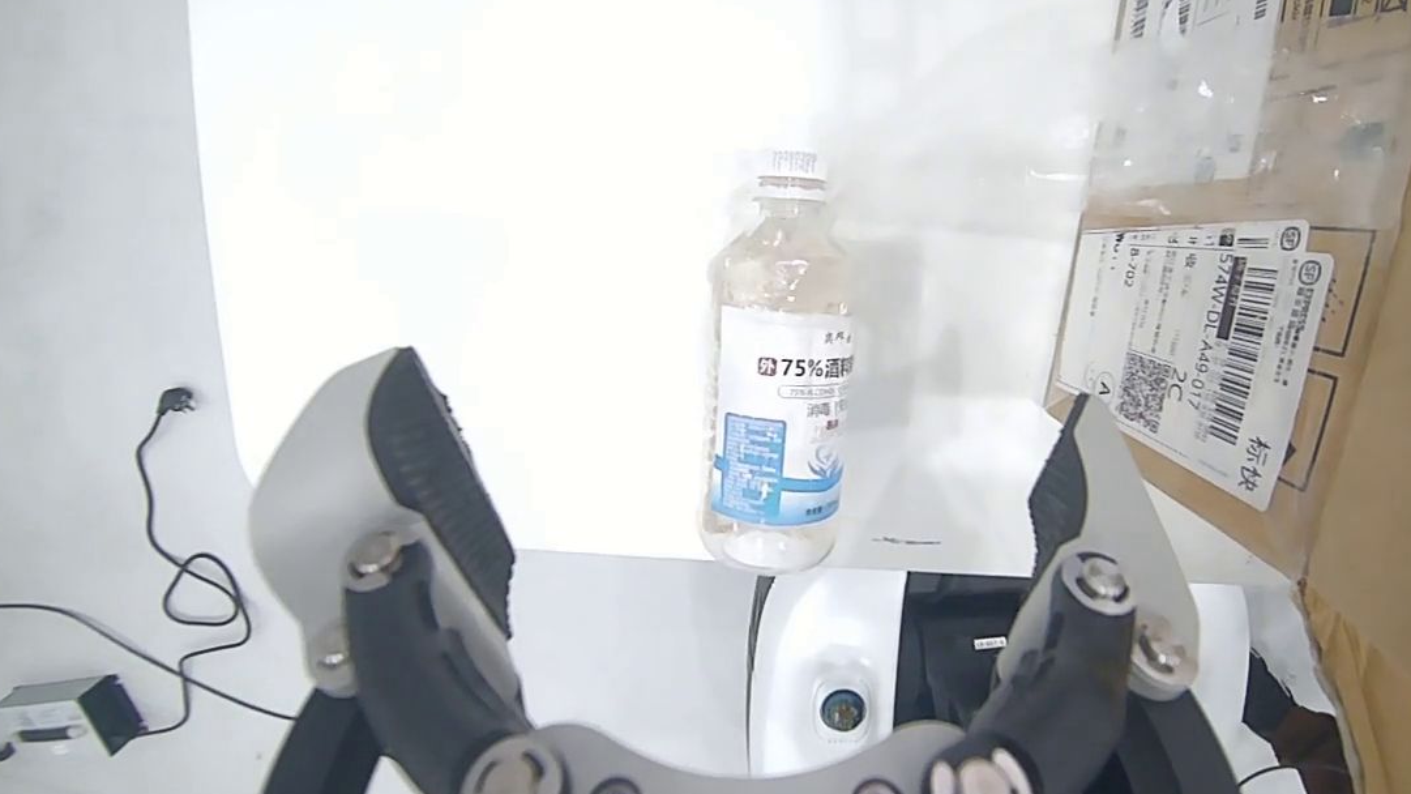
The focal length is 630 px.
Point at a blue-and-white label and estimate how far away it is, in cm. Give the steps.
Location: (783, 371)
Opposite edges: (772, 526), (788, 313)
Size in the image = sqrt((788 - 772)**2 + (526 - 313)**2) = 214 px
True size ~ 8.8 cm
Depth = focal length * true size / size in the image = 630 * 8.8 / 214 = 25.9 cm
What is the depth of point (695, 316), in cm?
30.9
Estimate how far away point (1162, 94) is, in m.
0.232
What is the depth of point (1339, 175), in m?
0.147
